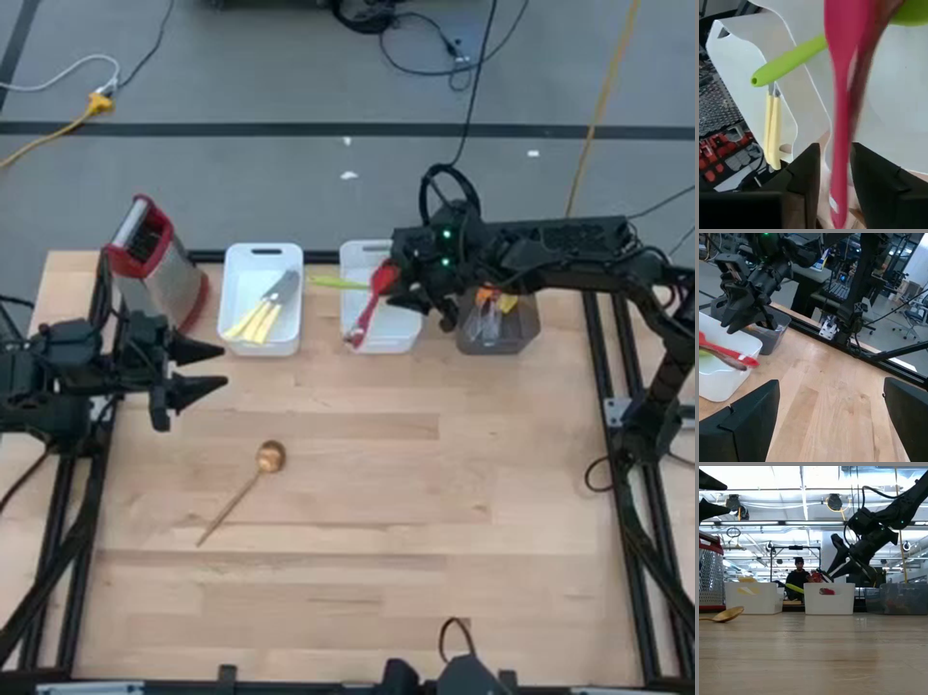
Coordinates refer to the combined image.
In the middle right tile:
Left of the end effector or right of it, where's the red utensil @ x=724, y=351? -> left
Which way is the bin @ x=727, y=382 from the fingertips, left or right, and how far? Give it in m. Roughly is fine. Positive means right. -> -0.15
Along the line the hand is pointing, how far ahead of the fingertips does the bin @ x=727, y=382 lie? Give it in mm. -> 206
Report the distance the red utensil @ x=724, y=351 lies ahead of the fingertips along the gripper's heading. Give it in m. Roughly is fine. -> 0.23
